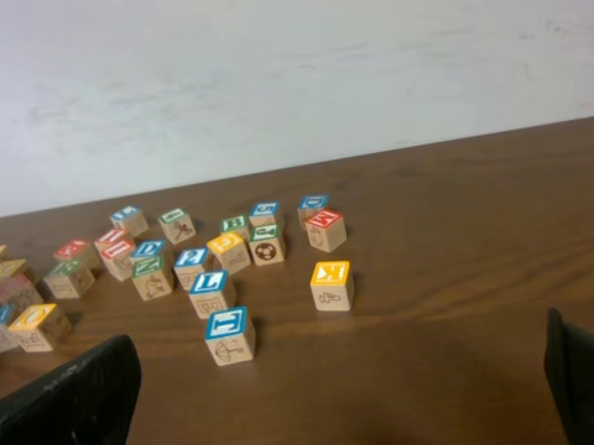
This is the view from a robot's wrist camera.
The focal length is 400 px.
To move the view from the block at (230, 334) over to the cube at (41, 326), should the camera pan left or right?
Left
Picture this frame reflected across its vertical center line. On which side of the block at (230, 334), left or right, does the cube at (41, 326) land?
Right
